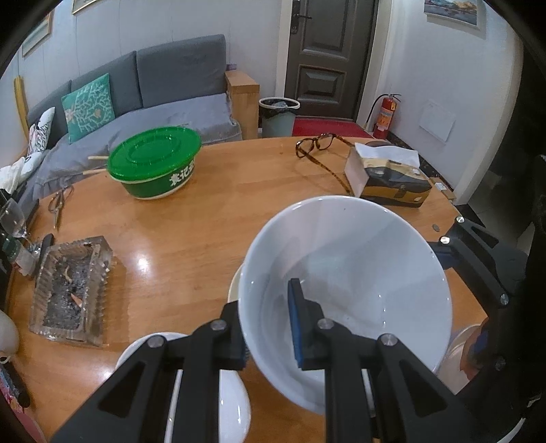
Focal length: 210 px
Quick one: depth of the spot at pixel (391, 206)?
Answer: 0.355 metres
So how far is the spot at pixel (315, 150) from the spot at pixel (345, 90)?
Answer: 1.850 metres
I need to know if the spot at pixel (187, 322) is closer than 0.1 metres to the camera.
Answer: nope
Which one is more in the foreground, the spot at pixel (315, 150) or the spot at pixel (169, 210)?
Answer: the spot at pixel (169, 210)
